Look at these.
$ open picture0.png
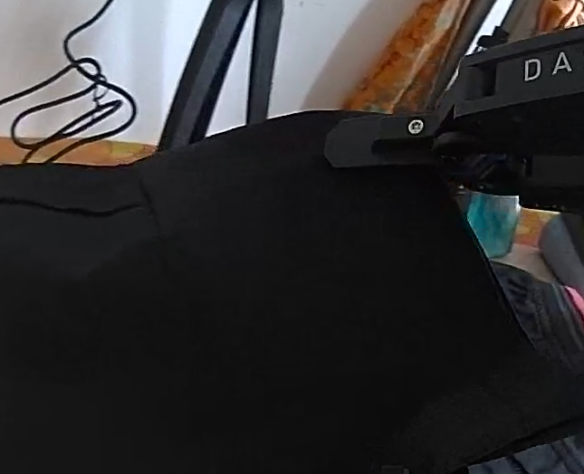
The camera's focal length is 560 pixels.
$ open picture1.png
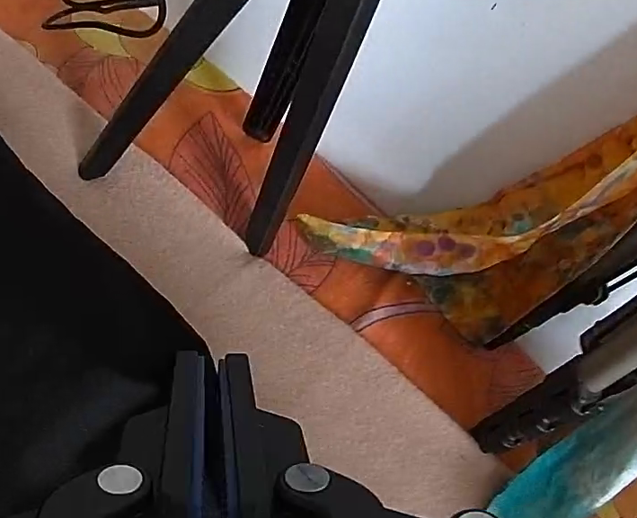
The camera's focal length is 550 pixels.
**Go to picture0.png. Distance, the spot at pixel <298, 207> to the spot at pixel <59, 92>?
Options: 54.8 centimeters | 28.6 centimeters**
28.6 centimeters

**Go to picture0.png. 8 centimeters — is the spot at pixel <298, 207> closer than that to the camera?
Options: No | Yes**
No

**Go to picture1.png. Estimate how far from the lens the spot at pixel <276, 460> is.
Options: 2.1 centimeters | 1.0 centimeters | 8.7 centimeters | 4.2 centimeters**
8.7 centimeters

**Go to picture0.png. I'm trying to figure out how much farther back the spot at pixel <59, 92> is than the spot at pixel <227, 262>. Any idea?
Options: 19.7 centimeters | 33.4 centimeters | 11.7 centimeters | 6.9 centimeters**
19.7 centimeters

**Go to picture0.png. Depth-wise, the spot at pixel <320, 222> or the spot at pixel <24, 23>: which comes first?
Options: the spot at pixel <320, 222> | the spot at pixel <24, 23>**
the spot at pixel <320, 222>

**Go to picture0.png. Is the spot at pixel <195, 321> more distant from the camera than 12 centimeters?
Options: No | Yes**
Yes

